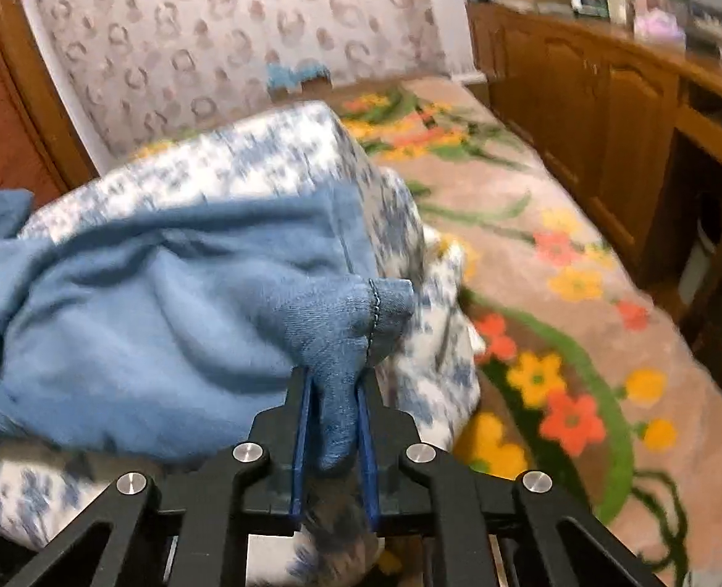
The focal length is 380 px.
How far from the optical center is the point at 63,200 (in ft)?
1.55

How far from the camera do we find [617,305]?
1.469ft

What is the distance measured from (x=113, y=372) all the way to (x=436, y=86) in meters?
1.39

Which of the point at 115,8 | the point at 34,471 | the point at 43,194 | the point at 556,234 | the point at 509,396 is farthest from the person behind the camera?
the point at 115,8

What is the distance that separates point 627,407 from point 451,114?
36.08 inches

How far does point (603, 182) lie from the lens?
3.578ft

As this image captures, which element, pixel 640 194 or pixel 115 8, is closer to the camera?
pixel 640 194

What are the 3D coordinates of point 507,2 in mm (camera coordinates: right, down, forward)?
(669, -1249, 1256)

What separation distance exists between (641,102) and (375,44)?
1.43 metres

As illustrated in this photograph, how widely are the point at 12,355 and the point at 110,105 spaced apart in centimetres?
230.2

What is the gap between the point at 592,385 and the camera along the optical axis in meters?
0.38

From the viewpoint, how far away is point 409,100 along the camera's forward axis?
115.4 cm

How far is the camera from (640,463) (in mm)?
300

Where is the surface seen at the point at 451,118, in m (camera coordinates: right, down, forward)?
(0.255, -0.475, 0.980)

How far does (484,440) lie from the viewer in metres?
0.37

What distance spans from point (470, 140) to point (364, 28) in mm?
1318

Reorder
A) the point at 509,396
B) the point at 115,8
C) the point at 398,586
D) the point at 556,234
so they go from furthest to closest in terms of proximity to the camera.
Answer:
the point at 115,8, the point at 556,234, the point at 509,396, the point at 398,586

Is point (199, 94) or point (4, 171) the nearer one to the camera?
point (4, 171)

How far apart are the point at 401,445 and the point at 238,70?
7.197ft

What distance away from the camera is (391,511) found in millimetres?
66

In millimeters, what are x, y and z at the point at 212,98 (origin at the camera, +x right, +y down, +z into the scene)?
(-804, -1084, 1861)

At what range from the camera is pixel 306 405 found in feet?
0.32

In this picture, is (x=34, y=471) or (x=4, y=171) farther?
(x=4, y=171)
